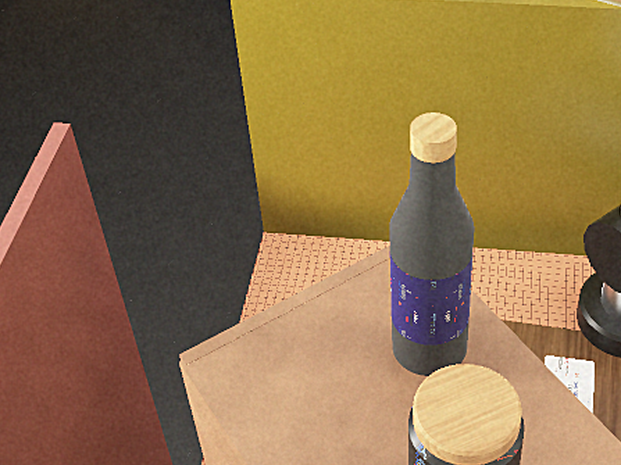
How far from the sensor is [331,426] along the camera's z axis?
80.3 cm

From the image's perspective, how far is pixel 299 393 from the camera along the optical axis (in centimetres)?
82.6

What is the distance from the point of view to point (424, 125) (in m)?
0.682

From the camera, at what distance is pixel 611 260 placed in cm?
107.6

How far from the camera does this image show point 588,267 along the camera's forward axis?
1.250m

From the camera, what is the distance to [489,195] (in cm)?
126.4

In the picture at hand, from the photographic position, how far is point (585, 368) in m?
1.149

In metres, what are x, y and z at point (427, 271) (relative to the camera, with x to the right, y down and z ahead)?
(0.081, 0.027, 0.738)

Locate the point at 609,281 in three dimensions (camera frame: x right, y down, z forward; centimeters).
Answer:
(31.3, 5.1, 109.8)

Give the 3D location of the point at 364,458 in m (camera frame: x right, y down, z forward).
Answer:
(0.040, 0.165, 0.782)

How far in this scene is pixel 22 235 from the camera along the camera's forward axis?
3.802ft

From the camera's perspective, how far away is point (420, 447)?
25.86 inches
